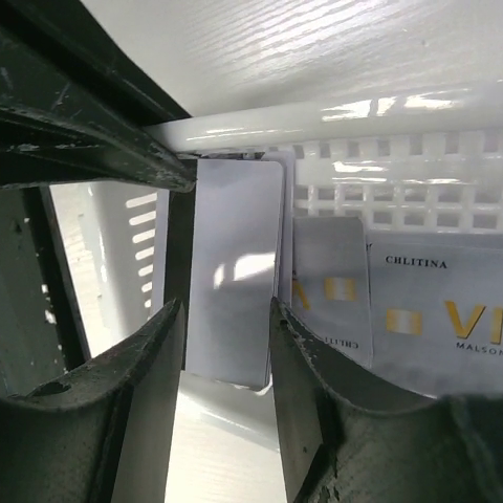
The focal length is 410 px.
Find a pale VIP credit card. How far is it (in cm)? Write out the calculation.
Pixel: (330, 301)
Opposite edges: (294, 294), (368, 289)
Span in pixels = √((368 - 294)² + (294 - 289)²) = 74 px
Actual span ≈ 2.7 cm
Distance = focal length × actual span / span in pixels = 410 × 2.7 / 74 = 15.0 cm
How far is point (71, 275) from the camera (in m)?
0.246
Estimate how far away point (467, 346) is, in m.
0.130
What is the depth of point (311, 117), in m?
0.097
